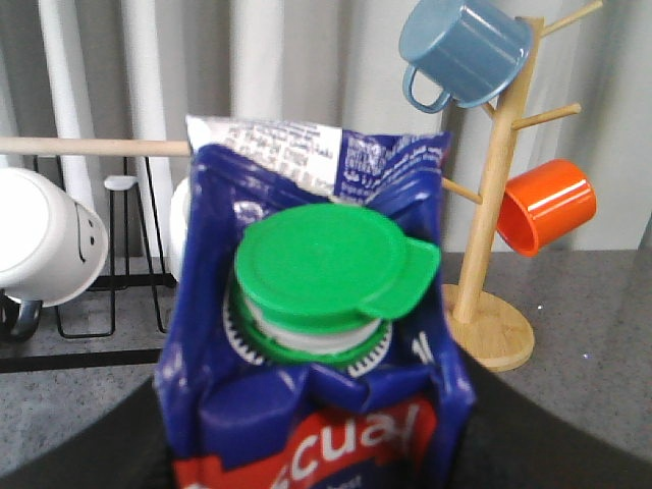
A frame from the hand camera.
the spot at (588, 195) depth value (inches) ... 16.9
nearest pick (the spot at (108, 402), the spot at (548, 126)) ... spot at (108, 402)
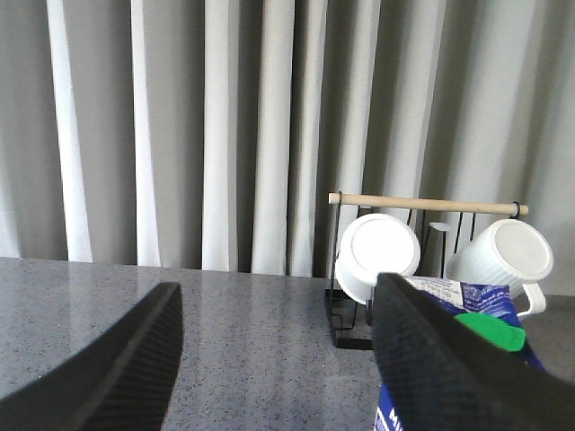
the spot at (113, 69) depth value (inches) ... 26.9
